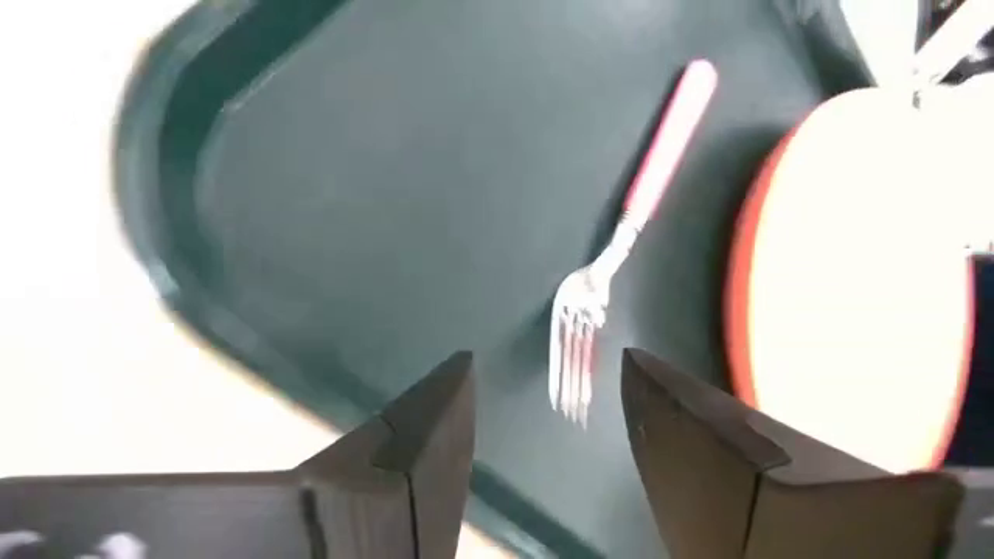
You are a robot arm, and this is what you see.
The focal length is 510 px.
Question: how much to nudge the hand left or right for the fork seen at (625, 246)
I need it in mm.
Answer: Right by 47 millimeters.

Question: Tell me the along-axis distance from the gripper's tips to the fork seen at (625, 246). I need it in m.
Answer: 0.130 meters.

